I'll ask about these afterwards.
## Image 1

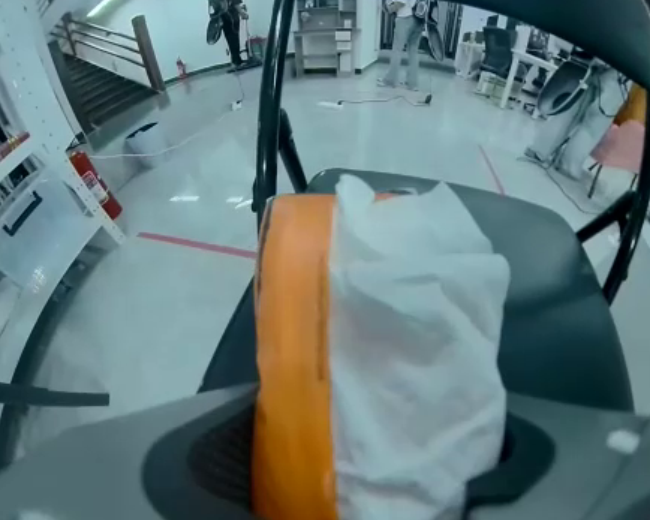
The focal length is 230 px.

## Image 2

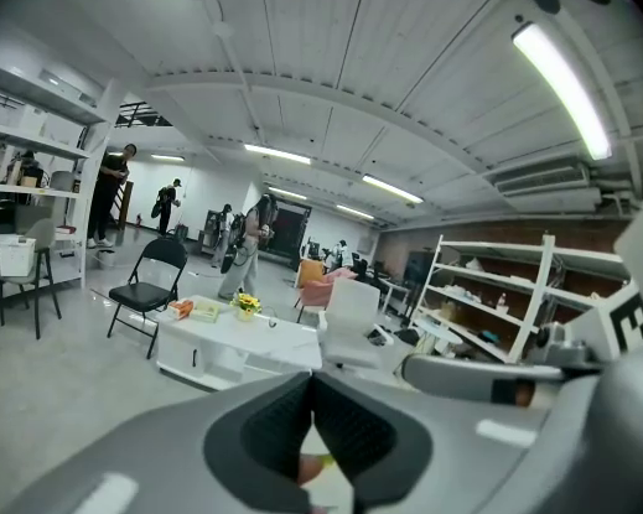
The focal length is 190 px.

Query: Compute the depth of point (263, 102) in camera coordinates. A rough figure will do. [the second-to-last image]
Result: 0.2 meters.
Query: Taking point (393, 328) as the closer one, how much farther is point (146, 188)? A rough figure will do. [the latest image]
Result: 0.7 meters.
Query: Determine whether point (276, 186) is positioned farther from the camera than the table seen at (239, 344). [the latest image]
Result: Yes.
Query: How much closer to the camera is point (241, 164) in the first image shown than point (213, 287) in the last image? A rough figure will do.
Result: 1.5 meters.
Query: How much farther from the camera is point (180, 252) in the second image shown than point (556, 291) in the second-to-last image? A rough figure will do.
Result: 1.1 meters.
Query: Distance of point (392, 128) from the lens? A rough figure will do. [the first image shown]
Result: 1.4 meters.
